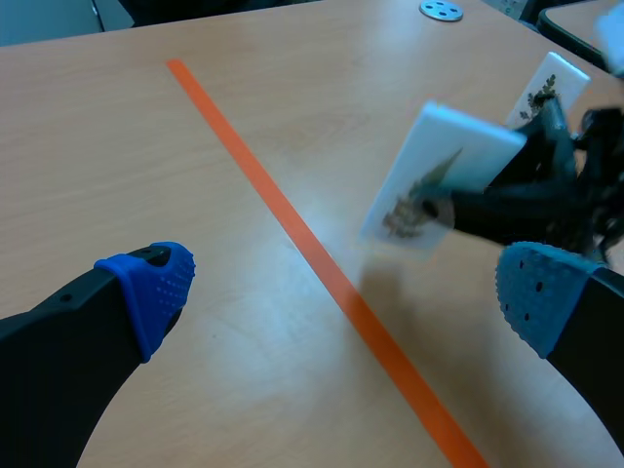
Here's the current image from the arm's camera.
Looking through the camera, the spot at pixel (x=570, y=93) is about 15in away.
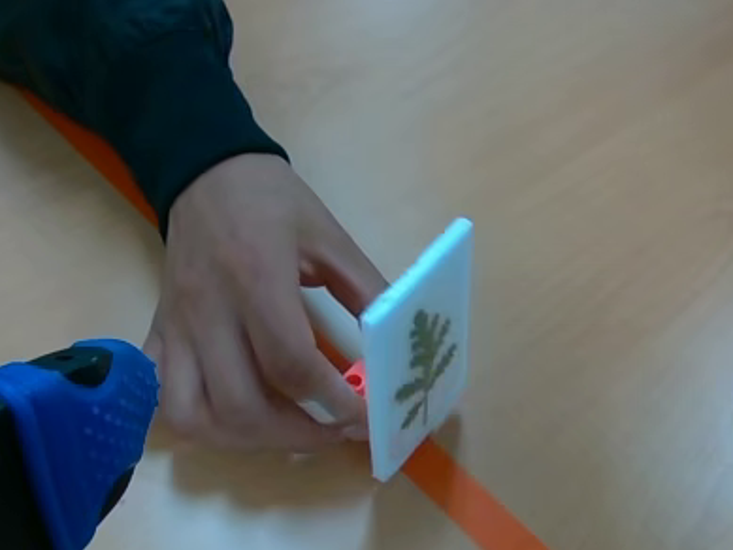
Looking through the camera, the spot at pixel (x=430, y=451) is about 12in away.
